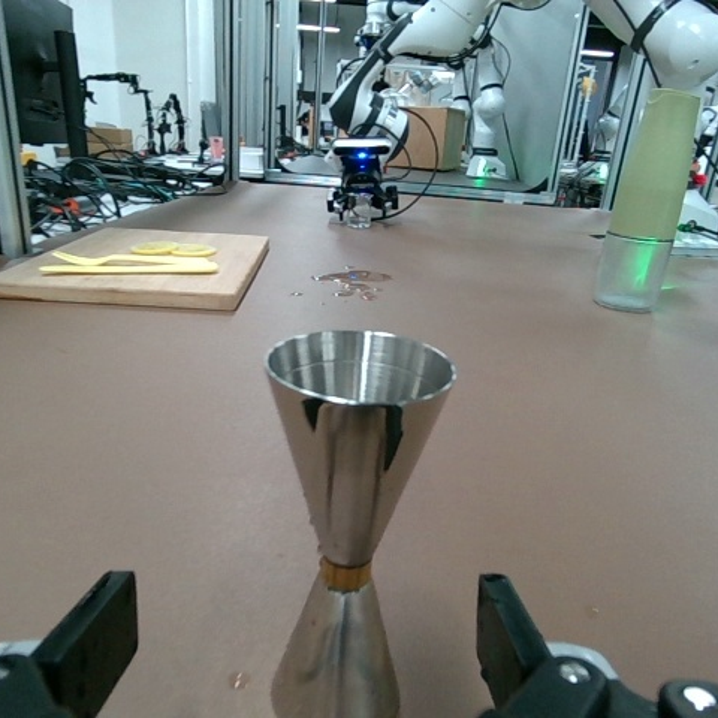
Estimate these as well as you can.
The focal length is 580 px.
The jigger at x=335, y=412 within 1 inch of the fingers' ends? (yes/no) no
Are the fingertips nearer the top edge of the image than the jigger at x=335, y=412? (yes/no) no
